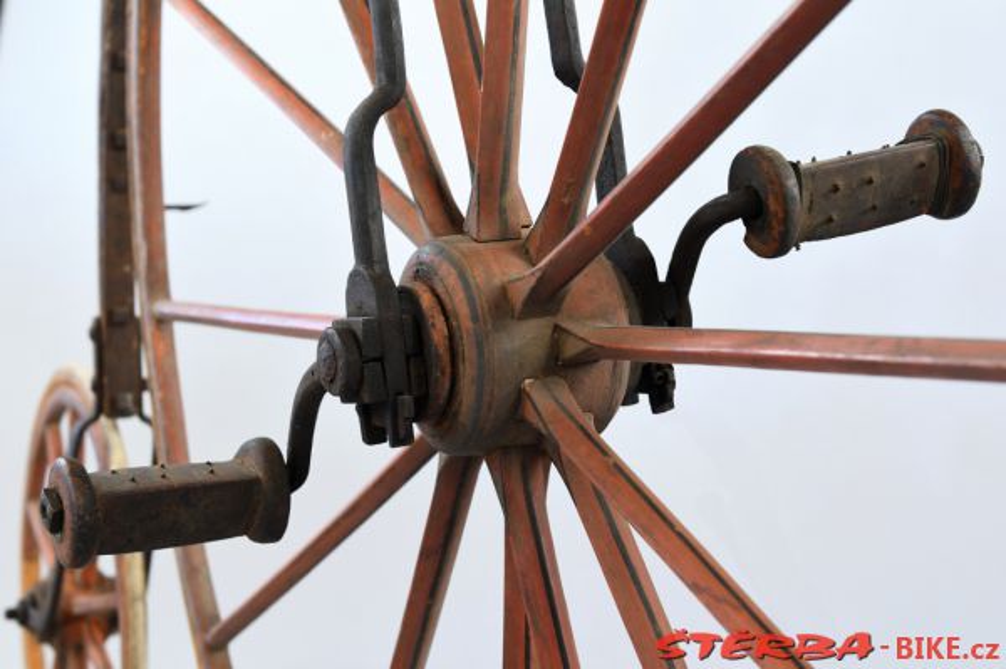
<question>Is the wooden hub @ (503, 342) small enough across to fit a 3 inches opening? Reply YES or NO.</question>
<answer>NO</answer>
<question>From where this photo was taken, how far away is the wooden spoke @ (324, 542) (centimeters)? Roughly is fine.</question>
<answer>128</answer>
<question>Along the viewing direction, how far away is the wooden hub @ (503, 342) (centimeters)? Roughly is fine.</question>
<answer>109</answer>
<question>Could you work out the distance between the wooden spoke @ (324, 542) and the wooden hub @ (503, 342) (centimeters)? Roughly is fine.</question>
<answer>24</answer>
